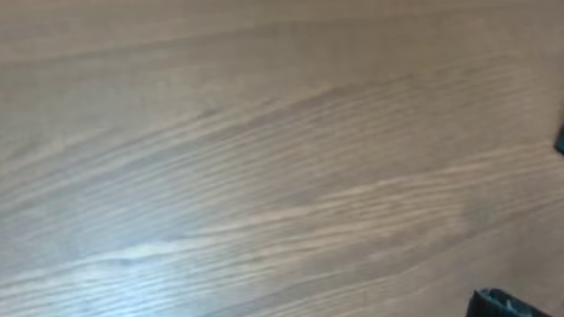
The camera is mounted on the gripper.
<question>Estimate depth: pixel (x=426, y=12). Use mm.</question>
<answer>775 millimeters</answer>
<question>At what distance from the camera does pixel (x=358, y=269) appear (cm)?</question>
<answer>56.2 centimeters</answer>
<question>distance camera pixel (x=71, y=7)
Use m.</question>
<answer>0.573 meters</answer>
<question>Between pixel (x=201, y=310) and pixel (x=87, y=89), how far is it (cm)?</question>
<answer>23.9 centimeters</answer>
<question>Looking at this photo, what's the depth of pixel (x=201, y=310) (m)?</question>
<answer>0.488 meters</answer>
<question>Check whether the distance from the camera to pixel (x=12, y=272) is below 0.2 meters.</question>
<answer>no</answer>
